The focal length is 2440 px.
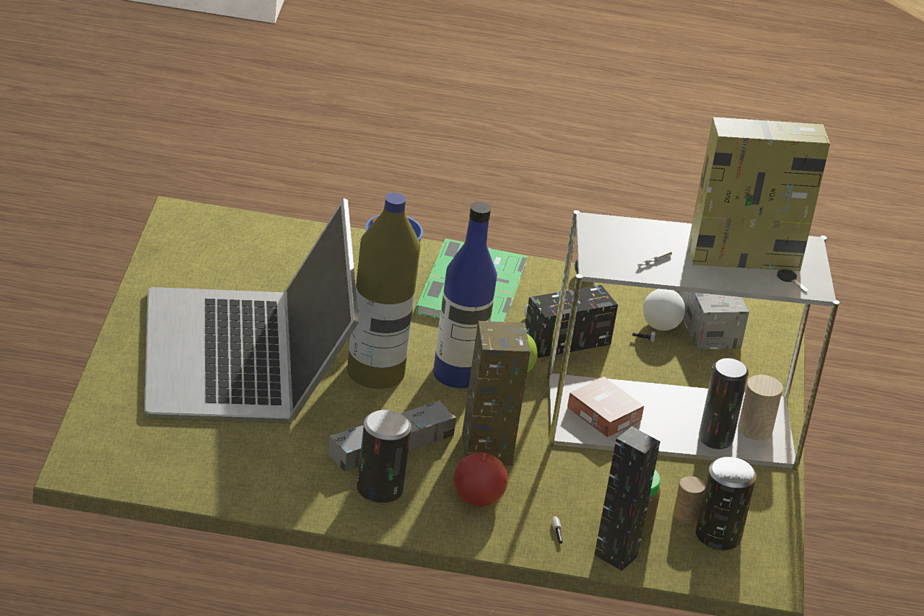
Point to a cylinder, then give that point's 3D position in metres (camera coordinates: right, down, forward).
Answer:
(760, 407), at (0.441, 0.146, 3.594)

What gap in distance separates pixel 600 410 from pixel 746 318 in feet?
1.11

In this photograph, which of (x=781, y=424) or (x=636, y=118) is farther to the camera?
(x=636, y=118)

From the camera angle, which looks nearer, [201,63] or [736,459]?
[736,459]

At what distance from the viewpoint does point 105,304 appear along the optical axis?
4.88 meters

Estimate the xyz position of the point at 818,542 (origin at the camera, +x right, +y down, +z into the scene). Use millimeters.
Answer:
(662, 436, 4516)

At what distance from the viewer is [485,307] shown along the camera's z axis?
141.39 inches

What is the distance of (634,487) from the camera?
3.28 metres

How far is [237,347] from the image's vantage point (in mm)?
3666

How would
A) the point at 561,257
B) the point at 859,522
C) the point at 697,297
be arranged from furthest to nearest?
the point at 561,257, the point at 859,522, the point at 697,297

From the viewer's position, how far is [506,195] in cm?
538.3

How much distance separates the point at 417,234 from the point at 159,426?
0.57 m

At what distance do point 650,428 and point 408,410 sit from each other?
0.37m

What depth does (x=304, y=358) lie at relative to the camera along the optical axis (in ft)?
11.75

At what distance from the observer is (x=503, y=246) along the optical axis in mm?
5214

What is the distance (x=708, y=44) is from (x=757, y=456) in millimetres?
2626

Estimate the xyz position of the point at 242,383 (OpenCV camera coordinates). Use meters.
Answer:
(-0.324, 0.111, 3.596)

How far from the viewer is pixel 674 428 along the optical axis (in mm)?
3629
